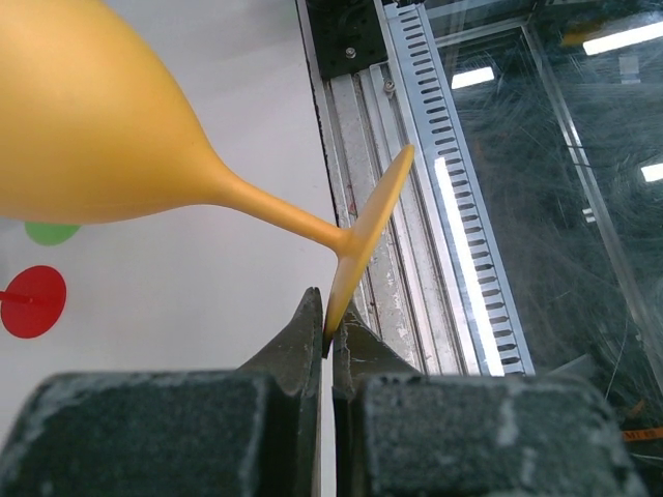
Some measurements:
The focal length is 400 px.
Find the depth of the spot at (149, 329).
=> 378 millimeters
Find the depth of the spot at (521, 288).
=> 327 millimeters
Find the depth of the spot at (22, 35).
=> 92 millimeters
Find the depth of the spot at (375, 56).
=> 400 millimeters
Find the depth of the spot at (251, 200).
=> 125 millimeters
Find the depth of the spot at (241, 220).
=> 390 millimeters
